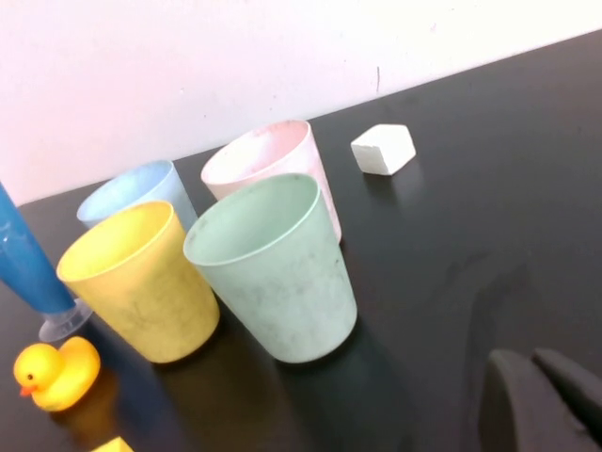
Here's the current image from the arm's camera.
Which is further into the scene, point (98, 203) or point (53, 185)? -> Point (53, 185).
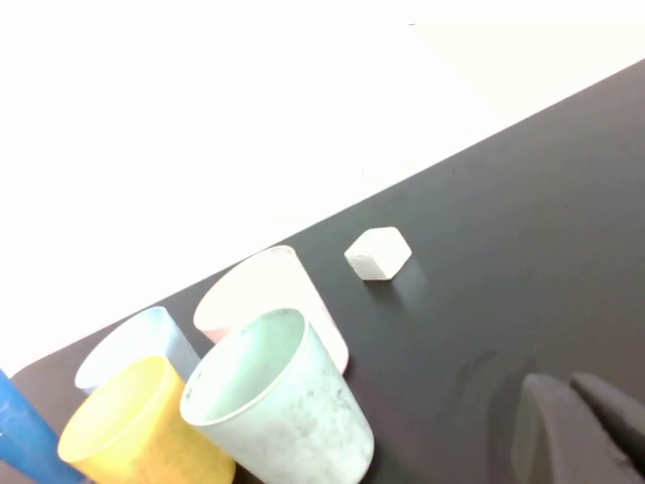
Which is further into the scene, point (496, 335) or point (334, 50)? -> Point (334, 50).
